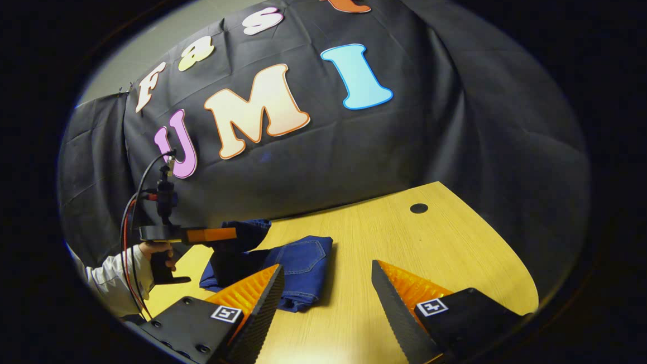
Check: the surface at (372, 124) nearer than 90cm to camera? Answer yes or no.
Yes
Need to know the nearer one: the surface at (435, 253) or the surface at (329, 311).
surface at (329, 311)
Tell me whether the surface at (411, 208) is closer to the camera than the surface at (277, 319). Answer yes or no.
No
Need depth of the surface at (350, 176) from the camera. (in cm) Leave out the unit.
60.5
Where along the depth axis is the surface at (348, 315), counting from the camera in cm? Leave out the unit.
23.2
